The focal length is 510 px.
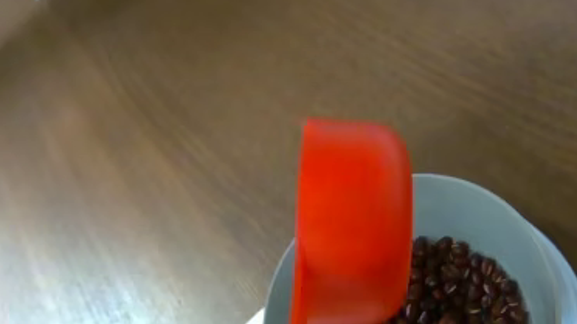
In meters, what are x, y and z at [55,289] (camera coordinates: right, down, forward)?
(-0.211, 0.115, 0.451)

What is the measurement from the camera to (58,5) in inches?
31.59

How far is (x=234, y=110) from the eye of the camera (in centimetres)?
44.8

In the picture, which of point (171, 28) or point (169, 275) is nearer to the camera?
point (169, 275)

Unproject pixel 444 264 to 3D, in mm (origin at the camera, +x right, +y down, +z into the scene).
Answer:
(73, 48, 230)

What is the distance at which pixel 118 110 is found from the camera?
1.804ft

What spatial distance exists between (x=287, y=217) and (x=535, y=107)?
0.573 ft

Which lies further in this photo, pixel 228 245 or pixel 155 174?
pixel 155 174

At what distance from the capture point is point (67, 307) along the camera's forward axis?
1.404 feet

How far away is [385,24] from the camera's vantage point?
407 mm

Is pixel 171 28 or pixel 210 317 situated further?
pixel 171 28

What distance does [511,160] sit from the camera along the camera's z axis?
0.293 meters

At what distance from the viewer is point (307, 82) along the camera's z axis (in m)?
0.418

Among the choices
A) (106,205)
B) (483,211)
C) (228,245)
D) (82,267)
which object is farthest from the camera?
(106,205)

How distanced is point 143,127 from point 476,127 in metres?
0.326

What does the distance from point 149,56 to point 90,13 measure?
0.211 meters

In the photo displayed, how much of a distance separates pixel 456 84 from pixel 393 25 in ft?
0.287

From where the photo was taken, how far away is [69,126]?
591mm

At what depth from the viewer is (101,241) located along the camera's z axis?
0.450 metres

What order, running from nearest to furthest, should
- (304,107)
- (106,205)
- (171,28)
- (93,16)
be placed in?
(304,107) → (106,205) → (171,28) → (93,16)

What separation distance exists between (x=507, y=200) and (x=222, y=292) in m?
0.197

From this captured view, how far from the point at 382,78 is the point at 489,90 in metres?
0.081

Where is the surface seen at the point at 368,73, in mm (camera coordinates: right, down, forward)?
(61, -67, 389)
